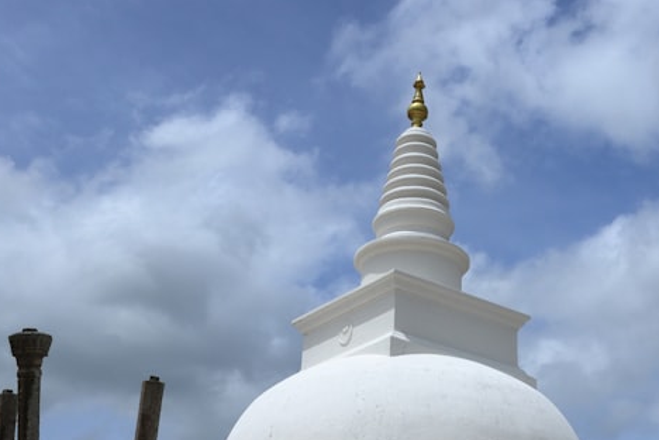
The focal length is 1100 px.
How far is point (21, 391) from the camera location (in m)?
16.7

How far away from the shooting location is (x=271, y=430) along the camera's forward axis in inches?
891

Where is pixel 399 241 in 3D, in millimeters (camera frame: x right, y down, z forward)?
(1736, 550, 27237)

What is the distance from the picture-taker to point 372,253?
27.7 meters

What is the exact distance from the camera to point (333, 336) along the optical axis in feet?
87.4

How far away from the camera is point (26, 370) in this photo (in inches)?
663

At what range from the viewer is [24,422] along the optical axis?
1648 centimetres

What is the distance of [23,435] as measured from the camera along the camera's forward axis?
16.4 metres

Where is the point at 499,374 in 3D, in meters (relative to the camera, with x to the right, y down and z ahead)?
(3.77, 3.43, 24.15)

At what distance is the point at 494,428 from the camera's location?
2158 cm

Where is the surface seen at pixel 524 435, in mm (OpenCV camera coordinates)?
(3930, 4344, 21843)

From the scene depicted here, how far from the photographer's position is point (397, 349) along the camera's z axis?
957 inches
